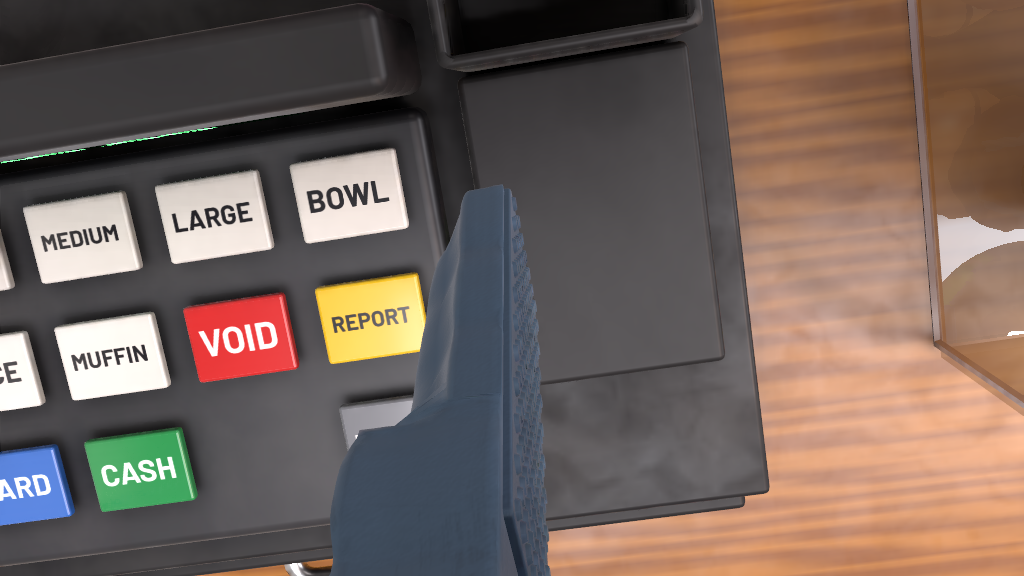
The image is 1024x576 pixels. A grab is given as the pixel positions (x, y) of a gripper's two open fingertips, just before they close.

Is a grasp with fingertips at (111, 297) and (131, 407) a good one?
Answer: Yes

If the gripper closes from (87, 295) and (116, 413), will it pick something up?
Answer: Yes

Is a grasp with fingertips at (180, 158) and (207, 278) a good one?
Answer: Yes

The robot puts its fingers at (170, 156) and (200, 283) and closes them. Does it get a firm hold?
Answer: Yes

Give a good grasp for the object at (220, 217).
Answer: [[209, 152], [234, 276]]

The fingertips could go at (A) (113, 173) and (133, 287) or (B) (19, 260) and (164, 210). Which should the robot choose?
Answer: A

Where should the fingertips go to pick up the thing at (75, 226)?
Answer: [[67, 175], [110, 293]]

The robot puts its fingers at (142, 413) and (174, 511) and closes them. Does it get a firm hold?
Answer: Yes

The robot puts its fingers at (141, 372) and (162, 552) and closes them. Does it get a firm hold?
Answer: No

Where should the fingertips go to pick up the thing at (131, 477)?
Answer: [[139, 413], [161, 513]]

